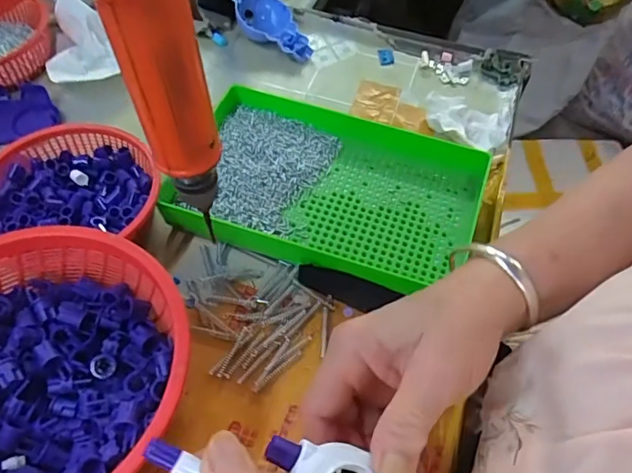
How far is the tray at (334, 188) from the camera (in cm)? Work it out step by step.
Edge pixels: (218, 165), (474, 233)
Actual size ≈ 22.1 cm
Size in the image = sqrt((474 - 218)^2 + (233 - 165)^2) = 265 px
Focal length ≈ 500 px
Distance = focal length * actual size / size in the image = 500 * 22.1 / 265 = 41.7 cm
